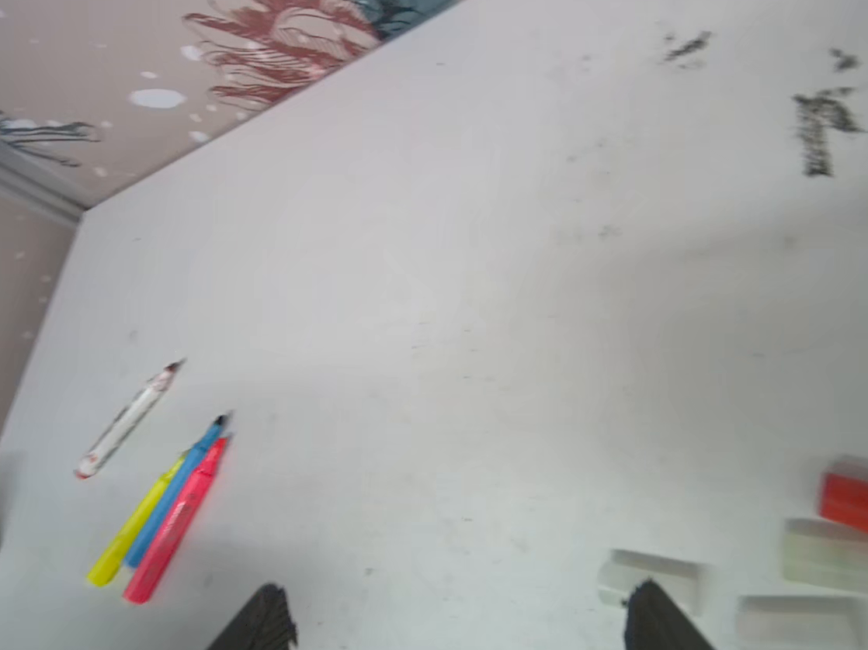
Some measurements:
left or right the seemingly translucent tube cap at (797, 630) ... right
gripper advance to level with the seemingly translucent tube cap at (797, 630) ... 5.6 cm
